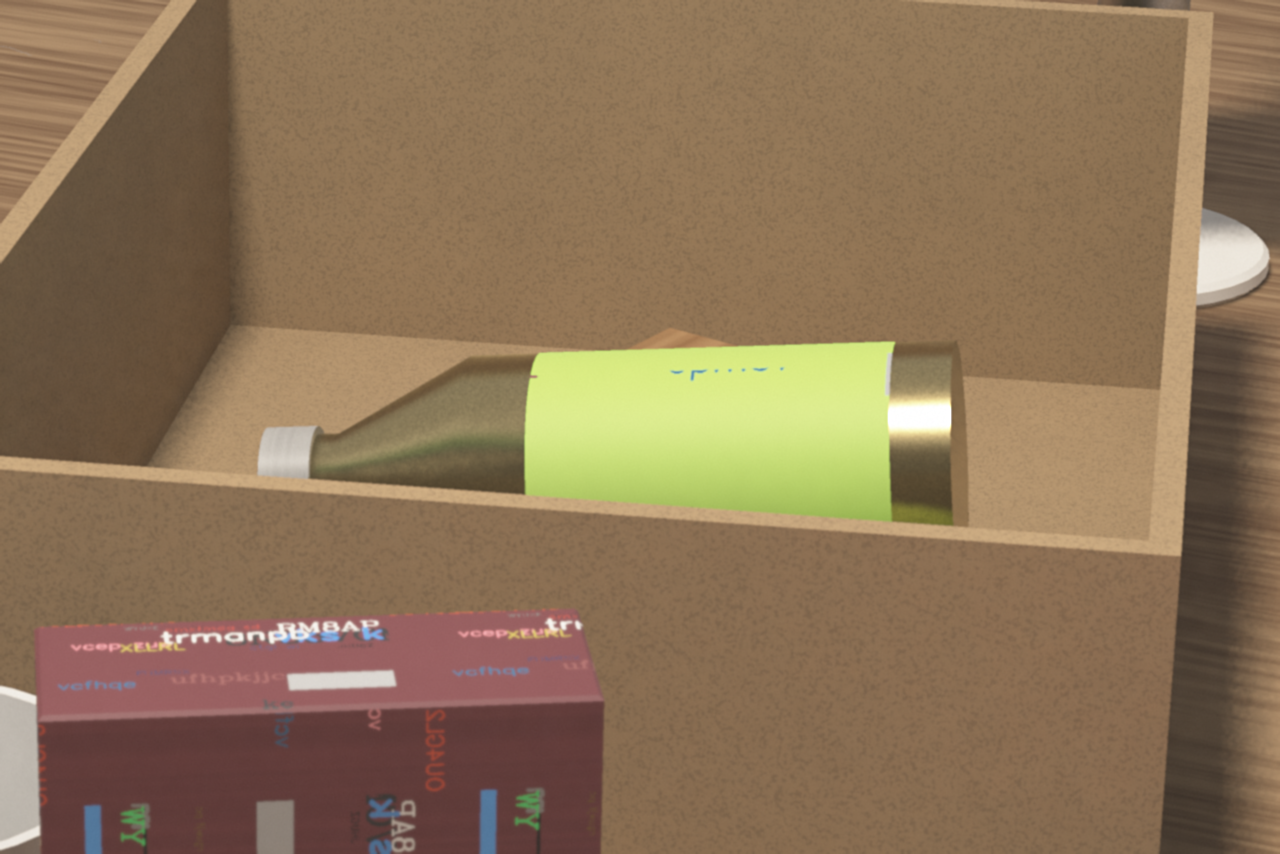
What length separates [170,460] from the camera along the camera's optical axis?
1.350 m

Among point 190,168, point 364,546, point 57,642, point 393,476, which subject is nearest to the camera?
point 57,642

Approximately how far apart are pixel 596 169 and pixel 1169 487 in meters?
0.401

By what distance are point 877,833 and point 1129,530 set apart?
0.292 meters

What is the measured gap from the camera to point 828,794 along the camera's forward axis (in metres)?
1.045

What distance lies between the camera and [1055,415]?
1398mm

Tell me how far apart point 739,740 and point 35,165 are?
2.018ft

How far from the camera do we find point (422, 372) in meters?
1.418

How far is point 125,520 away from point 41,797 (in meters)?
0.228

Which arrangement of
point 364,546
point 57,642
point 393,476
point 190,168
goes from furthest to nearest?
point 190,168, point 393,476, point 364,546, point 57,642

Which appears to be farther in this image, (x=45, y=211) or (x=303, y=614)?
(x=45, y=211)

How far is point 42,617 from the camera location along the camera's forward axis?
3.459 feet

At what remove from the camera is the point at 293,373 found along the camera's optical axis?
1.415 metres

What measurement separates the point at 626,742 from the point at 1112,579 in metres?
0.115

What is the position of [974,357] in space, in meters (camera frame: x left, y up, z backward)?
(-0.101, 0.021, -1.423)

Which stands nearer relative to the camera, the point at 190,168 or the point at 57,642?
the point at 57,642

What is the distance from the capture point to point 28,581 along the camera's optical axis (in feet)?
3.450

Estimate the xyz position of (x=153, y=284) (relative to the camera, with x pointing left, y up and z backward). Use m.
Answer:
(0.138, 0.040, -1.338)

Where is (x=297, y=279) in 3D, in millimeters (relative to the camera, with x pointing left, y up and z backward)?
(105, 45, -1442)

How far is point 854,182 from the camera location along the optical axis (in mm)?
1407

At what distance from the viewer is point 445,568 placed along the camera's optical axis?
1037 mm

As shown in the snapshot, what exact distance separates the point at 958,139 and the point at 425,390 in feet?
0.886
